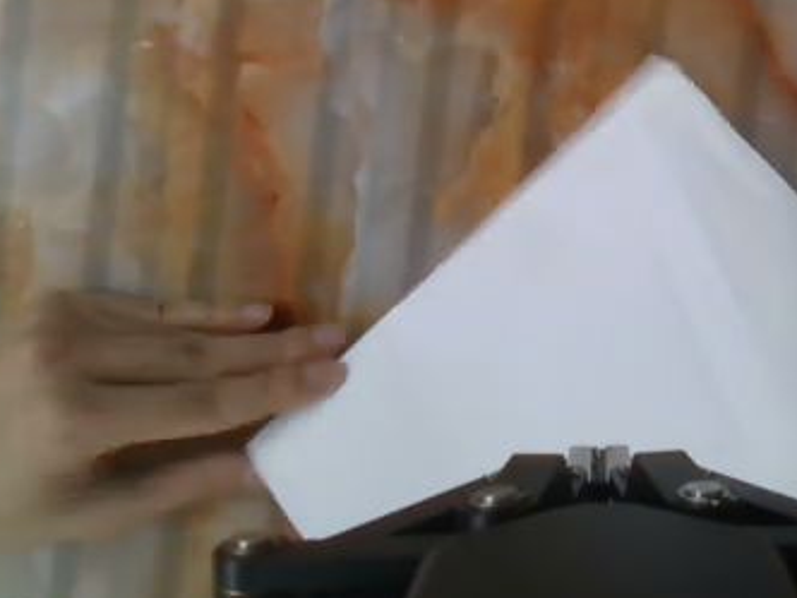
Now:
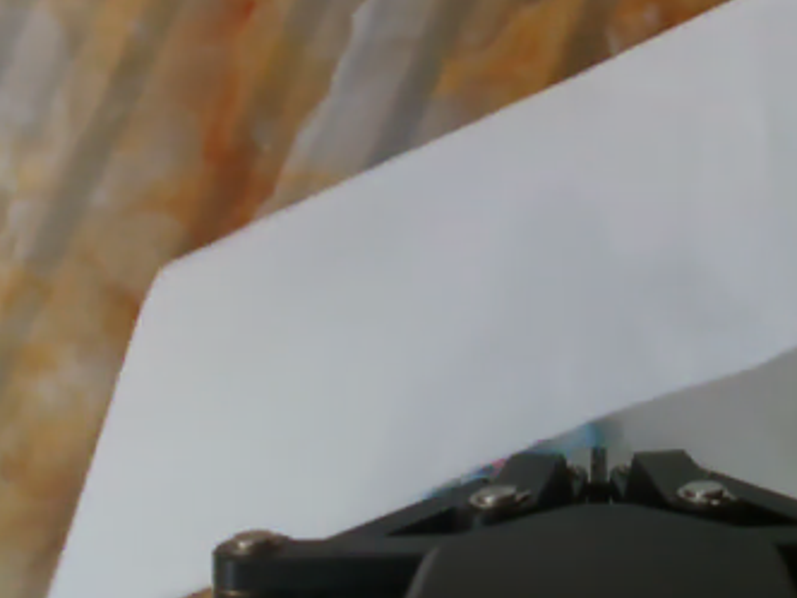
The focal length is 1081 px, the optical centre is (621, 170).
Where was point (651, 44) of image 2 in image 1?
[586, 132]
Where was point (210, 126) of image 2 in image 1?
[275, 297]
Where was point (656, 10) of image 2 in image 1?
[582, 104]
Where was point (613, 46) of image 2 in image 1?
[557, 142]
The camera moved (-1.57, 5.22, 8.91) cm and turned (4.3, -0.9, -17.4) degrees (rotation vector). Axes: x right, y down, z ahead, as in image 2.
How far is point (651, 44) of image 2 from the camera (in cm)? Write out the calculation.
Match in image 1: (586, 132)
Lens distortion: small
Without the rotation = (586, 132) rotated by (-4.3, 0.9, 17.4) degrees = (603, 206)
Parallax in y = 206 - 44 = 162 px
Pixels from centre = 206 - 170 = 36 px
Depth = (focal length · move down - pixels from centre · move ahead) / parallax = (1081 · 5.22 - 36 · 8.91) / 162 = (5642.82 - 320.76) / 162 = 5322.06 / 162 = 32.9 cm
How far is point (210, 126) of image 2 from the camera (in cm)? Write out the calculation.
Match in image 1: (275, 297)
Lens distortion: small
Without the rotation = (275, 297) rotated by (-4.3, 0.9, 17.4) degrees = (256, 270)
Parallax in y = 270 - 126 = 144 px
Pixels from centre = 270 - 170 = 100 px
Depth = (focal length · move down - pixels from centre · move ahead) / parallax = (1081 · 5.22 - 100 · 8.91) / 144 = (5642.82 - 891) / 144 = 4751.82 / 144 = 33.0 cm
